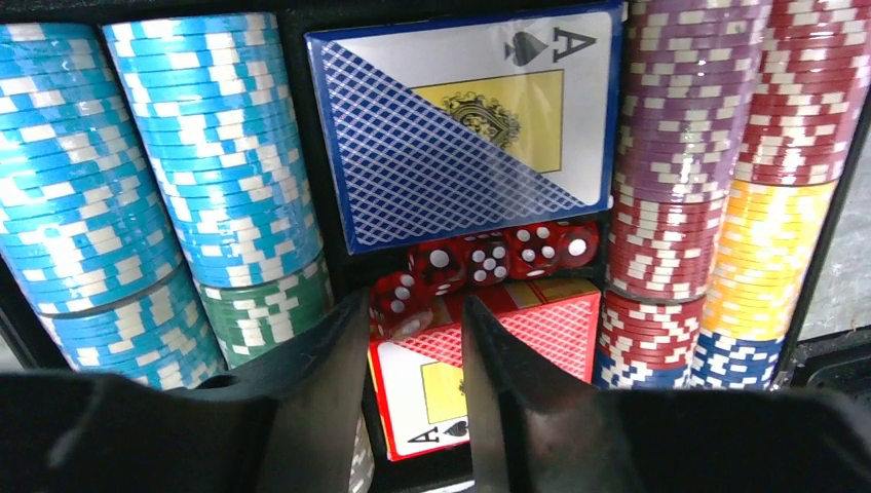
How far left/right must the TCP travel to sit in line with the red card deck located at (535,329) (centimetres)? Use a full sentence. With respect to the gripper tips, the lateral displacement of the red card deck located at (535,329) is 4.5 centimetres right.
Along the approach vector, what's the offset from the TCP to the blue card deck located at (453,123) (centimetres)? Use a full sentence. The along-axis distance from the fingertips to the blue card deck located at (453,123) works out to 3.1 centimetres.
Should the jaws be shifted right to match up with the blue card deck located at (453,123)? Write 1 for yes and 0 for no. 1
